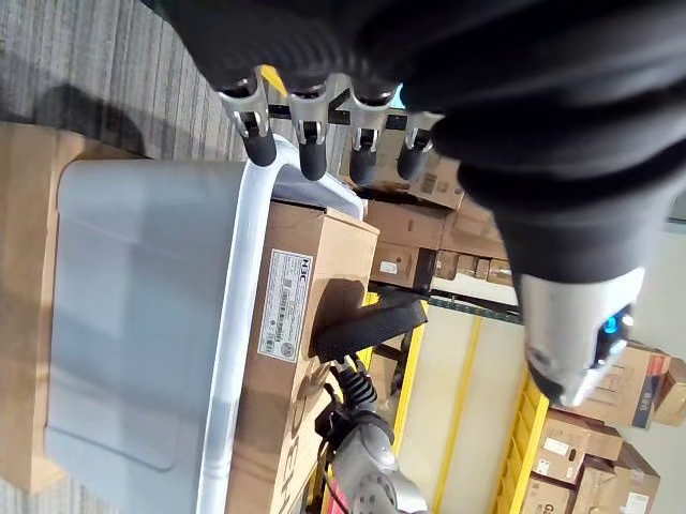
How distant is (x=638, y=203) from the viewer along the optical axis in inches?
2.81

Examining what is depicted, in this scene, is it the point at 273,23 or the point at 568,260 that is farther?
the point at 568,260

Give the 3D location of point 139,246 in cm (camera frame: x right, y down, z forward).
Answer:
(-24.0, -3.5, 37.8)

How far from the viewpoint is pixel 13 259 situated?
1.342 feet

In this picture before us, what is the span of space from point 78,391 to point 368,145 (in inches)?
18.62

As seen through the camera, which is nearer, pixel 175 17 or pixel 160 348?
pixel 175 17

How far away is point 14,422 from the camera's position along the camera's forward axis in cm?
42.2

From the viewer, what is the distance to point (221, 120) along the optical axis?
0.87m

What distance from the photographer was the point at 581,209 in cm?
6.9

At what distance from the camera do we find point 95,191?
393 millimetres

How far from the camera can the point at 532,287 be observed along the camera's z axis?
100 millimetres

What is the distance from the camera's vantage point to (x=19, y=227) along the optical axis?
40.6 centimetres

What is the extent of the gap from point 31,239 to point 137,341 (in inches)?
7.46

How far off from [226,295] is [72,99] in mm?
502

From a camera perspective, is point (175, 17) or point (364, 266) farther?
point (364, 266)

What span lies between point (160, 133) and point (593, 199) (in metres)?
0.85

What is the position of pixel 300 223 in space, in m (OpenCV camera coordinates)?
(-0.053, -0.057, 0.346)
